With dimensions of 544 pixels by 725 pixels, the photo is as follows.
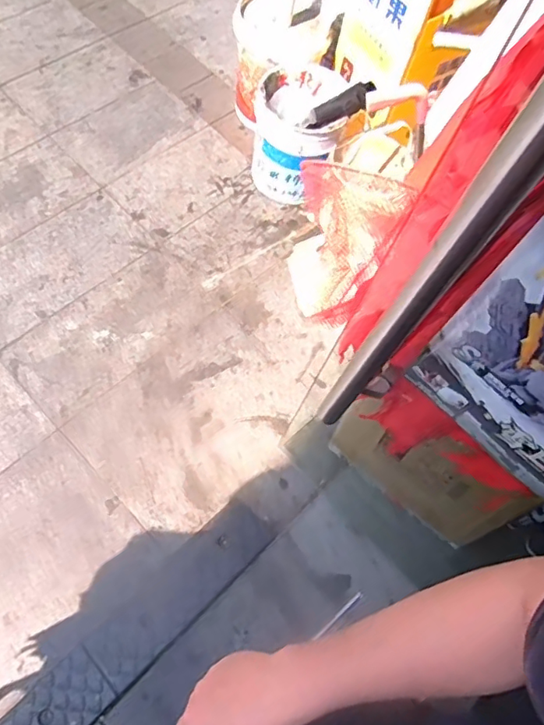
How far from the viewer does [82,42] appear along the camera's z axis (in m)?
2.029

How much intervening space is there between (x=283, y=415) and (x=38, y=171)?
117.2cm

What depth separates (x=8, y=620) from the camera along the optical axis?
3.995ft

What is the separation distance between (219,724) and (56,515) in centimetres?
105.2

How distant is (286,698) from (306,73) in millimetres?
1738

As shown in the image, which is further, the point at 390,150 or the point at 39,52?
the point at 39,52

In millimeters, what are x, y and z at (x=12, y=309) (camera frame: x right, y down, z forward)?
(-770, -156, 1556)

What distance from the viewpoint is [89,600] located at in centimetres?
125.7

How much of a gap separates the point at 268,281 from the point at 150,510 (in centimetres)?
78.5

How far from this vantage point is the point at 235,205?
179.5 cm

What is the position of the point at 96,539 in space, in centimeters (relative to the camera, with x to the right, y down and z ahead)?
(-44.2, 44.3, 131.6)

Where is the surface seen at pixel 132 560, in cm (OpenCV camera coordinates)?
(-34.6, 49.2, 130.4)

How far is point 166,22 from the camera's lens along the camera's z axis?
7.026 ft

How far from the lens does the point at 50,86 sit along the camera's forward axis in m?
1.936

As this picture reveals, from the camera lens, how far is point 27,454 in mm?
1382

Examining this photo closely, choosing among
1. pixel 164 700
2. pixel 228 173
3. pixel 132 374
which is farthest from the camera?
pixel 228 173

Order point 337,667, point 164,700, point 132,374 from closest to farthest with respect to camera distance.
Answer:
1. point 337,667
2. point 164,700
3. point 132,374

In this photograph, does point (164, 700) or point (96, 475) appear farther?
point (96, 475)

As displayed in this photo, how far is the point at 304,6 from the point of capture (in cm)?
176.3

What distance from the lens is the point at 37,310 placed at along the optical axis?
5.112ft

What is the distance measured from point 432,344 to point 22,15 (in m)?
2.228

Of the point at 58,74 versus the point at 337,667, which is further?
the point at 58,74

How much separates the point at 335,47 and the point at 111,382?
1376 millimetres
